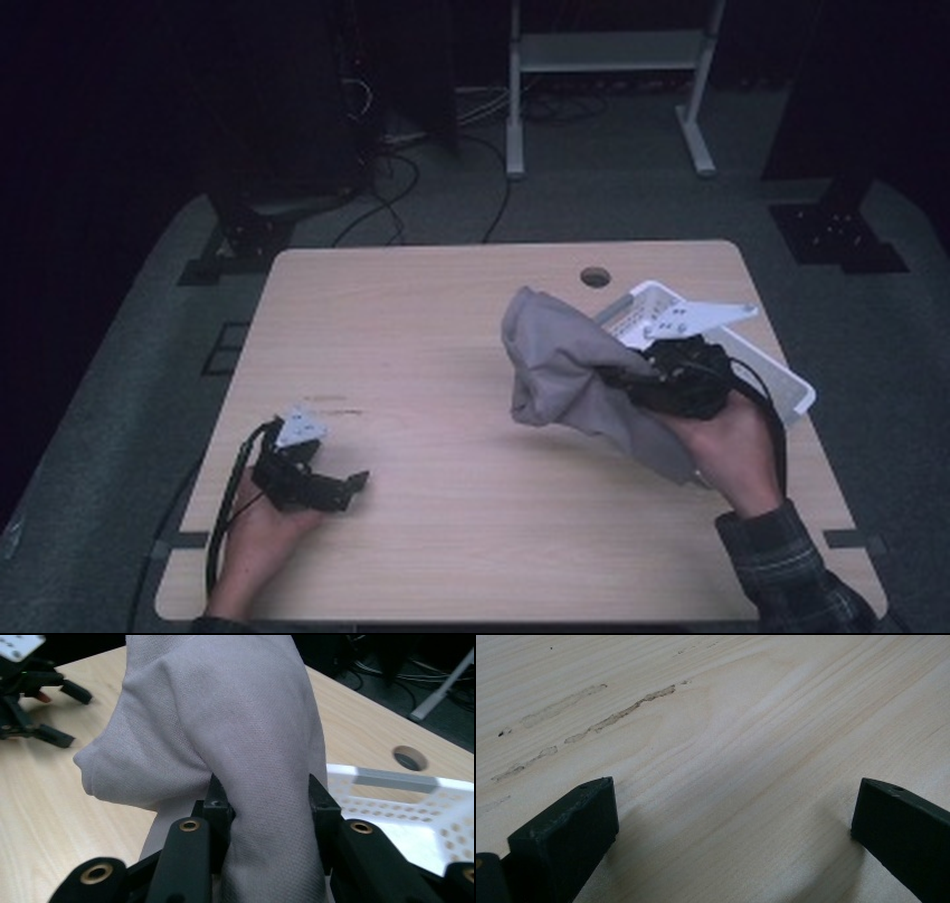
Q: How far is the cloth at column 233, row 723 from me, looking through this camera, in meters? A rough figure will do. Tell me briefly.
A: Somewhere near 0.08 metres.
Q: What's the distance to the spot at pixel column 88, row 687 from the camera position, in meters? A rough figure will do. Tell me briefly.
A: Estimated at 0.42 metres.
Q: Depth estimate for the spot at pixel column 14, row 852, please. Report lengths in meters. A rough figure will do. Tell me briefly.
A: Roughly 0.25 metres.
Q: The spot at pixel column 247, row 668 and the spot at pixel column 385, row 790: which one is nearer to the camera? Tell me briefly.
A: Going with the spot at pixel column 247, row 668.
